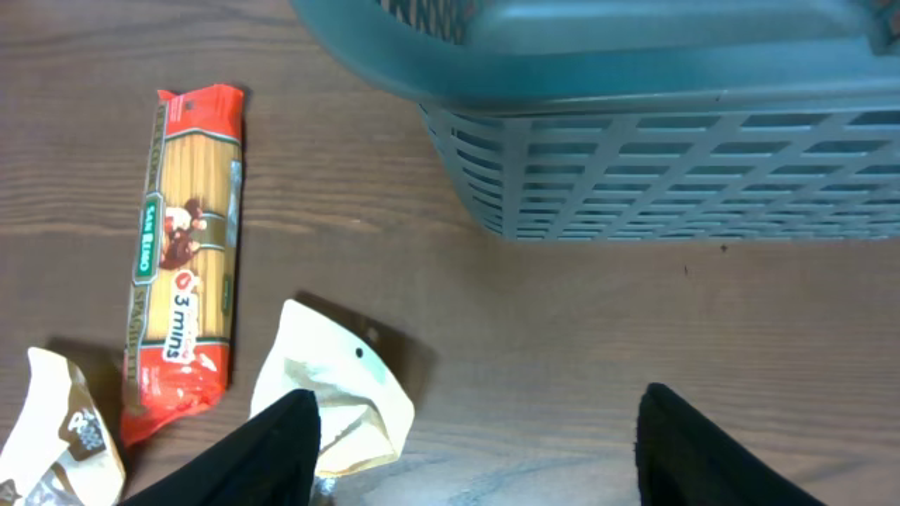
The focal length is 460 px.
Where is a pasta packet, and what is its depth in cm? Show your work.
Position in the image: (183, 287)
Opposite edges: (172, 420), (198, 90)
Size in the image = √((198 − 172)² + (420 − 90)²) = 331 px
Physical size ≈ 27.9 cm
Distance = focal length × physical size / size in the image = 460 × 27.9 / 331 = 38.8 cm
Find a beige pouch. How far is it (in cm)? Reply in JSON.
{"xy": [319, 360], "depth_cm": 35.5}
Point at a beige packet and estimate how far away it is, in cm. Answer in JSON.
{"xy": [61, 463], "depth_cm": 32.4}
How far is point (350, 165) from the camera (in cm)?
41.9
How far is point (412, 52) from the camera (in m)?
0.133
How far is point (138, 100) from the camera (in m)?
0.454
